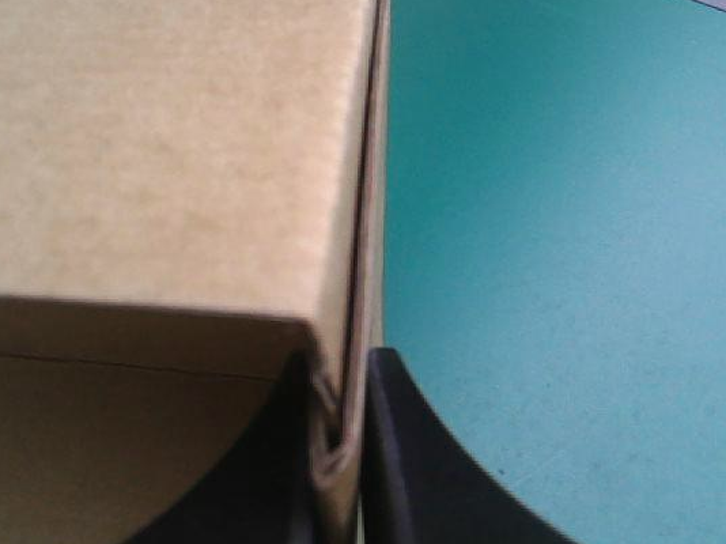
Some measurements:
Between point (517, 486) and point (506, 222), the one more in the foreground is point (517, 486).
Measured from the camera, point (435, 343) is 0.281 meters away.
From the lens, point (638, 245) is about 0.306 meters away.
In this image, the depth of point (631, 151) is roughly 0.337 meters.
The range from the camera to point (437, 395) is 0.270 meters.
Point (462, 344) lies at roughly 0.281 meters from the camera.
